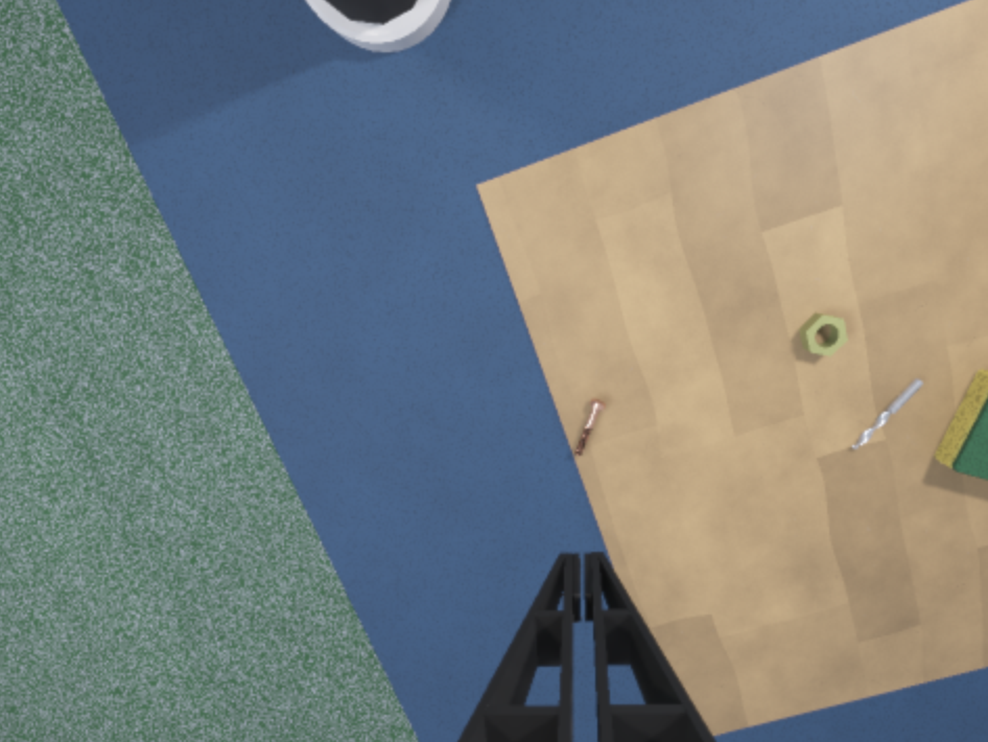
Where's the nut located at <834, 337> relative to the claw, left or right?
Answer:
right
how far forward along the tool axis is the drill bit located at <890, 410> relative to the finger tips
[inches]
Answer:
11.1
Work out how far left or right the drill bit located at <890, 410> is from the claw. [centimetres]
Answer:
right by 22.6
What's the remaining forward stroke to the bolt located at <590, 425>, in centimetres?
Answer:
27.7
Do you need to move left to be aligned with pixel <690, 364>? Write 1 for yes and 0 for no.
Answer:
0
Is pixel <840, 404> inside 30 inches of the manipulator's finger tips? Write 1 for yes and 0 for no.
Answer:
1
